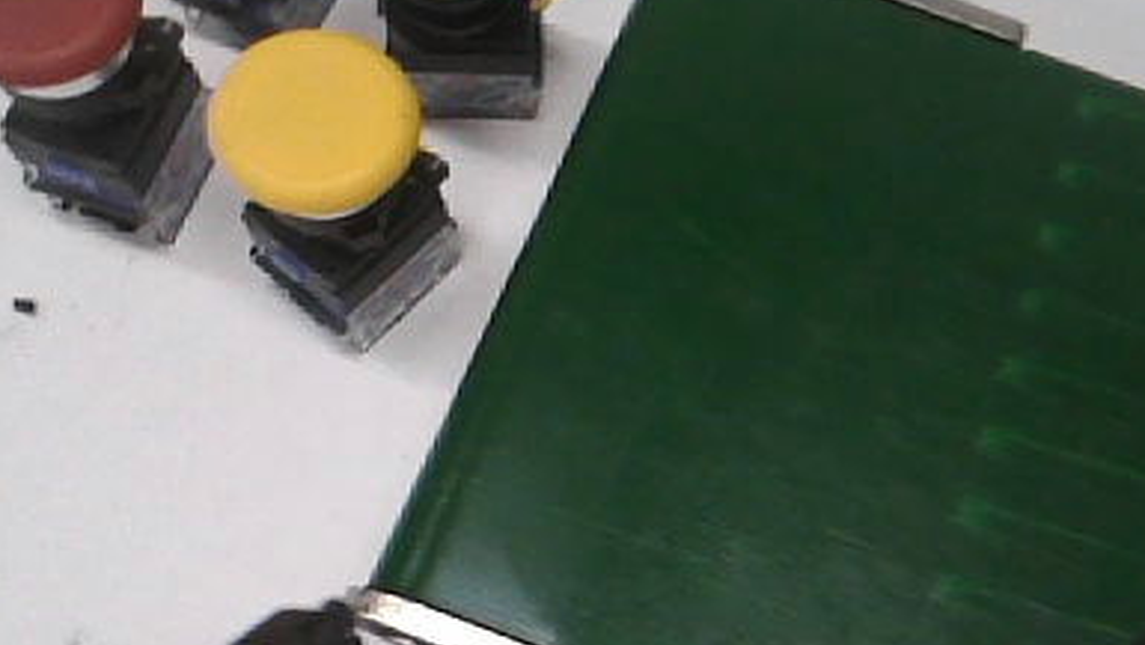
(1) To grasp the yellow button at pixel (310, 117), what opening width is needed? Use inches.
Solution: 1.5 in.
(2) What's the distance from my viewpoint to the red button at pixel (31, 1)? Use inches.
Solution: 10.8 in.
